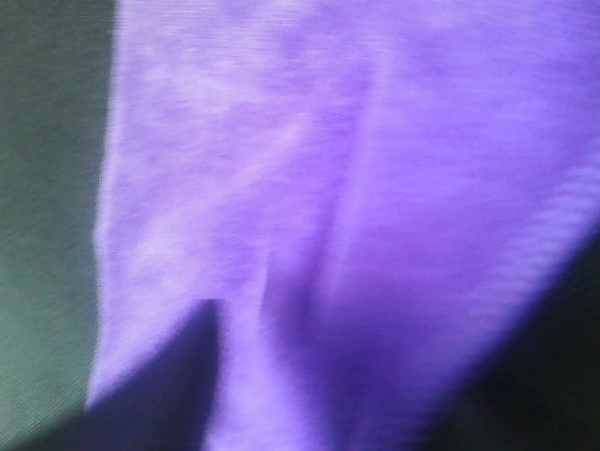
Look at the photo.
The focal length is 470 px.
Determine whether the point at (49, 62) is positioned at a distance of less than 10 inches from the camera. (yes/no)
Yes.
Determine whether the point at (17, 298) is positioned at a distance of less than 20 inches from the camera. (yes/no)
Yes.
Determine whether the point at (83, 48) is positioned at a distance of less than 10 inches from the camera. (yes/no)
Yes.
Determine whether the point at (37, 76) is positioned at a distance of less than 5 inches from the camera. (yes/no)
No.
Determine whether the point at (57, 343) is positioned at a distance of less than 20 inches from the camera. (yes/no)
Yes.
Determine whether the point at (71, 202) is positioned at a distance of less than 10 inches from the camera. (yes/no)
Yes.
